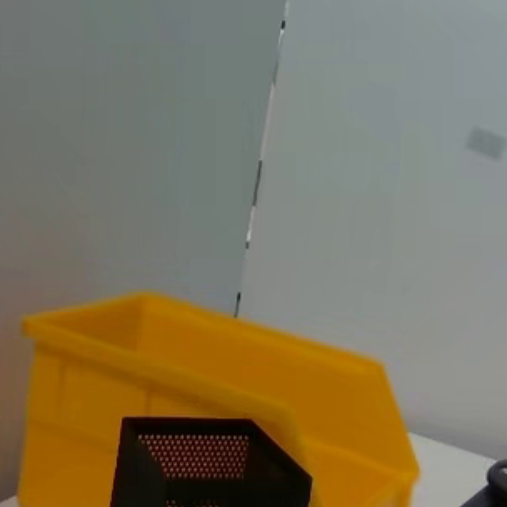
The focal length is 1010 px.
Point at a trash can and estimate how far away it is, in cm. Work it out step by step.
Position in the image: (159, 394)
Endpoints: (27, 409), (397, 409)
Size in the image = 397 - 27 = 370 px
True size ~ 22.6 cm
Distance = focal length * true size / size in the image = 1010 * 22.6 / 370 = 61.7 cm
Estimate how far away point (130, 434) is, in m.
0.487
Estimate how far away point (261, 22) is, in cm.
90.9
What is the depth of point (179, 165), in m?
0.828
